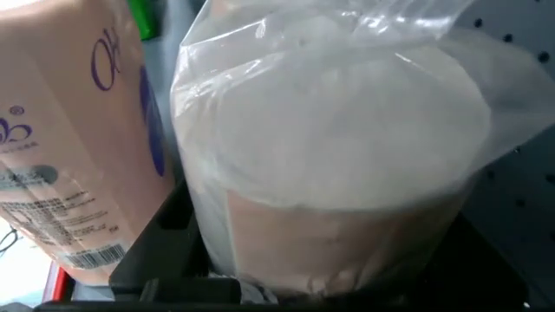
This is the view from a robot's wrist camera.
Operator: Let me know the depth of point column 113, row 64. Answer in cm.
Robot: 12.5 cm
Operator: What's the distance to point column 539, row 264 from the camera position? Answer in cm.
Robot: 18.2 cm
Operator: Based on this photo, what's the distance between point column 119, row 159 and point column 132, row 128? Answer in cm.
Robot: 1.7 cm
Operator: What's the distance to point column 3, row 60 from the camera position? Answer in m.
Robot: 0.089 m
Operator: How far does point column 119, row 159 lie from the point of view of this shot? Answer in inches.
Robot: 5.5 in
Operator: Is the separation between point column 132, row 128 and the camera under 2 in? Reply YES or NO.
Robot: NO
